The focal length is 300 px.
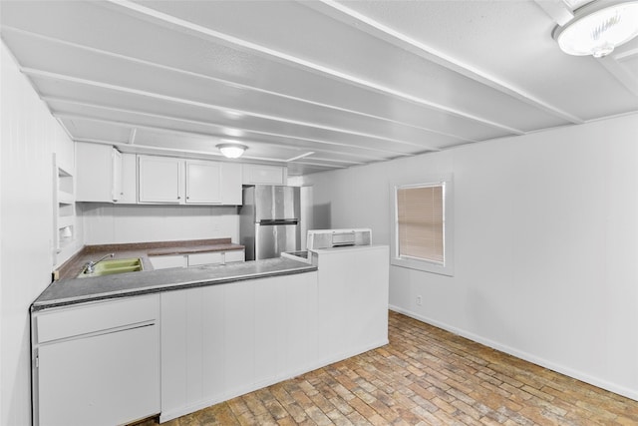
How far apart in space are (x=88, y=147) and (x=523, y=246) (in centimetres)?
472

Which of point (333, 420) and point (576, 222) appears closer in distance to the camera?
point (333, 420)

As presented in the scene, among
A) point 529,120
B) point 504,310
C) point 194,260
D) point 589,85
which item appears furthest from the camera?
point 194,260

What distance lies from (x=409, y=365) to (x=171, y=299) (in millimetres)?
2220

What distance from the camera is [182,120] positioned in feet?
7.98

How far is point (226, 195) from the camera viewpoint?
4.64 m

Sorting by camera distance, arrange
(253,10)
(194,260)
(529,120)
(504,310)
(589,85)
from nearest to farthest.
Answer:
(253,10), (589,85), (529,120), (504,310), (194,260)

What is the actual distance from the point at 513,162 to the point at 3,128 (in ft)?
12.6

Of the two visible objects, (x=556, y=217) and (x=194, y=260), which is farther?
(x=194, y=260)

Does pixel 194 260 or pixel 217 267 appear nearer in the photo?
pixel 217 267

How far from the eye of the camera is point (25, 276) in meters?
1.60

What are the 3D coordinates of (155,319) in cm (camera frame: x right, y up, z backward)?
(-114, -74, -207)

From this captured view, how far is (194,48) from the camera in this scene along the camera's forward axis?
138cm

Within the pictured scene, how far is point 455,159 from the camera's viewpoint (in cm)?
362

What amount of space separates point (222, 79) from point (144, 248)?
347 cm

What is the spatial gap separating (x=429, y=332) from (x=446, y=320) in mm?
284

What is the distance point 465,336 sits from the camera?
3.49 meters

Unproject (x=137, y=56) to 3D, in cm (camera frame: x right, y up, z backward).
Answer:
(-88, 76, -145)

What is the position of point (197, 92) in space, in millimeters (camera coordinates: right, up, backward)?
(-769, 765, -1889)

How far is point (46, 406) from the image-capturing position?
5.86ft

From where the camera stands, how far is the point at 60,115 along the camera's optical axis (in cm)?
232

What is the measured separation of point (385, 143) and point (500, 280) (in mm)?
1936

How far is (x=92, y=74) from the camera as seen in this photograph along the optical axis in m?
1.63
